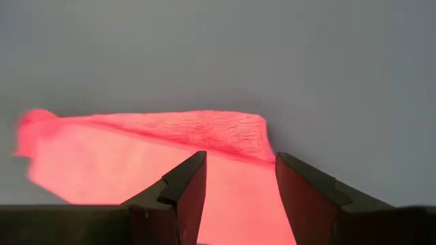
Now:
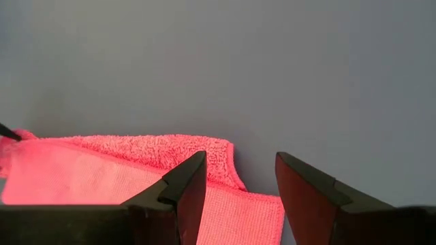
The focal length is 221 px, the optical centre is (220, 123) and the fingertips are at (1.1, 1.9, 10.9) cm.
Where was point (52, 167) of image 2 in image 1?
[76, 146]
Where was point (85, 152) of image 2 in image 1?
[108, 131]
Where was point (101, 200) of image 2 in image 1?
[129, 177]
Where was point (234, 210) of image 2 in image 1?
[267, 184]
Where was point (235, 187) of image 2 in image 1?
[269, 161]
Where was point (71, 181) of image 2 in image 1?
[97, 159]
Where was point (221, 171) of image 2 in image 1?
[254, 146]
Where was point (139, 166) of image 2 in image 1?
[166, 143]
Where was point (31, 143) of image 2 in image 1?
[53, 123]
